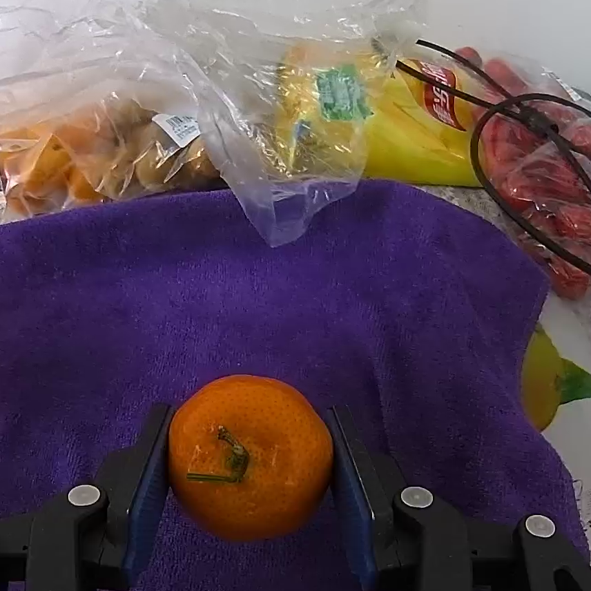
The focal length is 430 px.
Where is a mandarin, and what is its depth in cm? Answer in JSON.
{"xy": [251, 456], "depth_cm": 8.9}
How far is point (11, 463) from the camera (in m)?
0.149
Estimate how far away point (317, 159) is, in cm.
18.4
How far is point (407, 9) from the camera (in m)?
0.105
